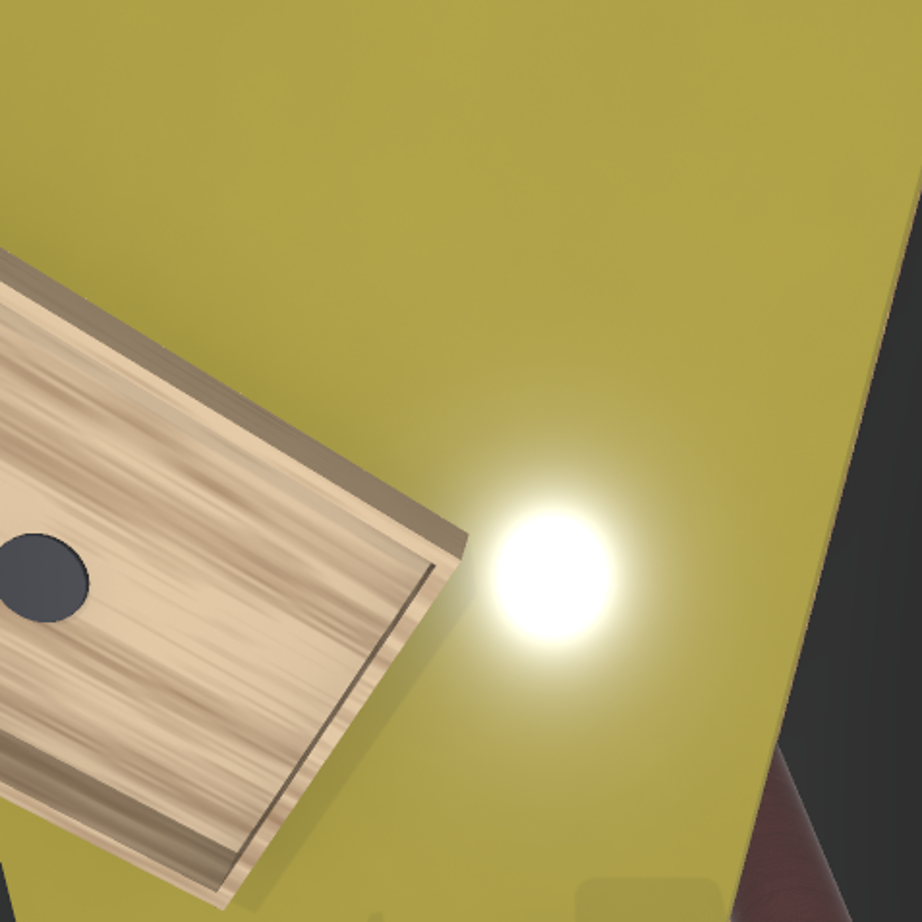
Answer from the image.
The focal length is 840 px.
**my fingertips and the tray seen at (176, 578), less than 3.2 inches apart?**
no

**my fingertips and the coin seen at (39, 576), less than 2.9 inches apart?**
no

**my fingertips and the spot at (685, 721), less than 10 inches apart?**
yes

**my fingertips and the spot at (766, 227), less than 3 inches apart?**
no

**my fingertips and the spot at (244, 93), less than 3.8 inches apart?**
no

